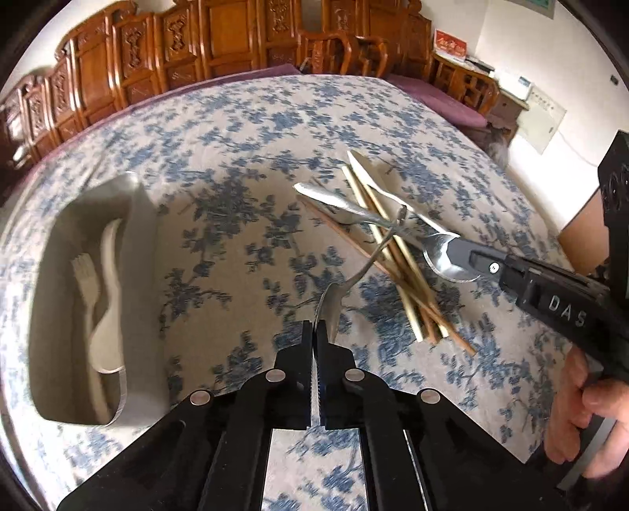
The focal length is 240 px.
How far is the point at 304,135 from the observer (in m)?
0.293

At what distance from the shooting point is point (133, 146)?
11.21 inches

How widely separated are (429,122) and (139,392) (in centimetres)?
55.9

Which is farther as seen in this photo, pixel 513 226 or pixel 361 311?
pixel 513 226

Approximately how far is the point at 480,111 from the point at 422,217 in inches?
48.42

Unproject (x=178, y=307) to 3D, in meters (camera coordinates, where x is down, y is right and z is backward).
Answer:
(0.030, -0.103, -0.163)

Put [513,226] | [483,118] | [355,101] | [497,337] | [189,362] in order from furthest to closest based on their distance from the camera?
[483,118] → [355,101] → [513,226] → [497,337] → [189,362]

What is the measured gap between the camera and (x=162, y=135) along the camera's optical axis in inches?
11.68

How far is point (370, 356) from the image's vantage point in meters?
0.156

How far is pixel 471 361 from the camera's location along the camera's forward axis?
154 mm

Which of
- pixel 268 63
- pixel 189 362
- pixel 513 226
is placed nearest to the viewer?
pixel 189 362

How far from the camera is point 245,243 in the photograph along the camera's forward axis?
196mm

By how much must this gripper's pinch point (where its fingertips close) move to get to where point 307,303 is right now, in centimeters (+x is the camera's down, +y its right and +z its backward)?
(-0.9, -0.5, -4.3)

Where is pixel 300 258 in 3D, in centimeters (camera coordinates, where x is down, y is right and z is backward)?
(-0.8, -1.1, -19.3)

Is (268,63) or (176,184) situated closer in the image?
(176,184)

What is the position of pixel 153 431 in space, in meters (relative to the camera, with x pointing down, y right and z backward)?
(0.048, -0.047, -0.047)

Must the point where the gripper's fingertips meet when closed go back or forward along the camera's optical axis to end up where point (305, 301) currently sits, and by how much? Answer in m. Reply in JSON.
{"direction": "forward", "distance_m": 0.044}

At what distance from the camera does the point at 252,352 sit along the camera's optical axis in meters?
0.152

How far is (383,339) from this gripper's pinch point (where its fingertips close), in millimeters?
61

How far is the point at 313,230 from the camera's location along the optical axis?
8.19 inches

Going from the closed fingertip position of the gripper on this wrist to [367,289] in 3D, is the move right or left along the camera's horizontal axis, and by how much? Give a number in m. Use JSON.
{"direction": "right", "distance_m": 0.041}

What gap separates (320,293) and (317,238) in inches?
1.99

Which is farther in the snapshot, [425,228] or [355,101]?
[355,101]

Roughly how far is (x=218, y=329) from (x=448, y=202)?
271mm

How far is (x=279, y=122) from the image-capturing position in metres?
0.313

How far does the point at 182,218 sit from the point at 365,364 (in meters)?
0.206

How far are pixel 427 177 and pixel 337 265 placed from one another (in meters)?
0.184
